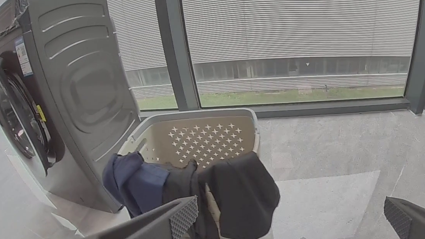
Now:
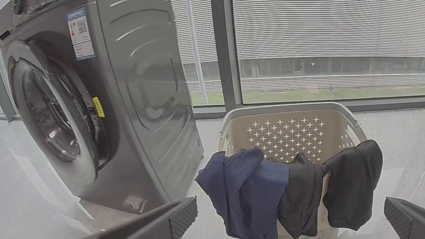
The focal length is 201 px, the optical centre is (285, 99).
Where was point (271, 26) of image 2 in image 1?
[220, 30]
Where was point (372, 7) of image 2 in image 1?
[325, 5]
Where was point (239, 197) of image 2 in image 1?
[127, 196]
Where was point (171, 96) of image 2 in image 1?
[110, 101]
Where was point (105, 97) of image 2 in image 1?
[44, 106]
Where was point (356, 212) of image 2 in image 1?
[247, 223]
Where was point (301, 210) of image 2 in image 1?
hidden
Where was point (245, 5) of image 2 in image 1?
[195, 11]
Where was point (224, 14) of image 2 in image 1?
[169, 21]
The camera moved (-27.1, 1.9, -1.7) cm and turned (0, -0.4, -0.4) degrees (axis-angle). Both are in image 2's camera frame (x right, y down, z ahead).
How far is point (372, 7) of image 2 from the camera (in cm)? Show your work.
Same point in image 1: (325, 5)
Lens distortion: too large to triangulate
Depth by eye ≈ 104.5 cm
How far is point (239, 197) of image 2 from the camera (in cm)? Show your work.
Same point in image 1: (127, 196)
Lens distortion: too large to triangulate
Depth by eye ≈ 37.5 cm
